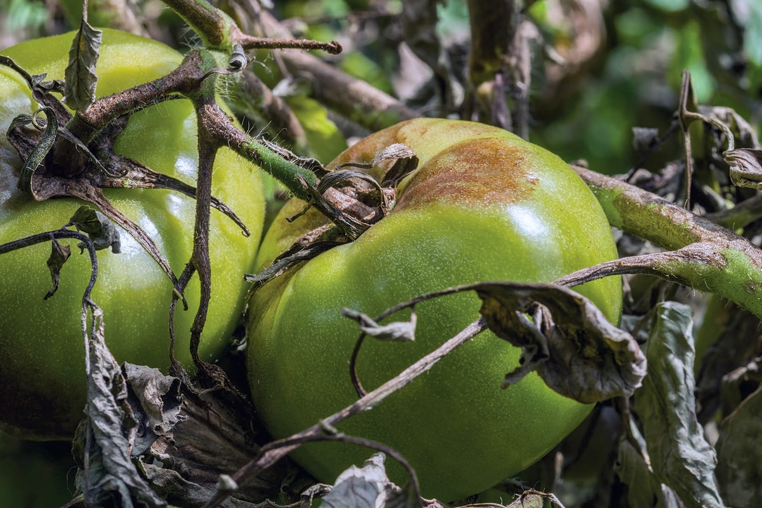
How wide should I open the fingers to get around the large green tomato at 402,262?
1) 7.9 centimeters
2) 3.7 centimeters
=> 1
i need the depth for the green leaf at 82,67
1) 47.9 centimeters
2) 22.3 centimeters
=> 2
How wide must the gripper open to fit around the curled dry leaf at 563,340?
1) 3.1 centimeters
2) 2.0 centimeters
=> 2
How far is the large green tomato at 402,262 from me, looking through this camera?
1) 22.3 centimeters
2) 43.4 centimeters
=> 1
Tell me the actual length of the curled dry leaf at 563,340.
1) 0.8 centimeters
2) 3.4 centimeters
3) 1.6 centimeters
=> 2
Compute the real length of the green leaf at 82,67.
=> 1.7 centimeters
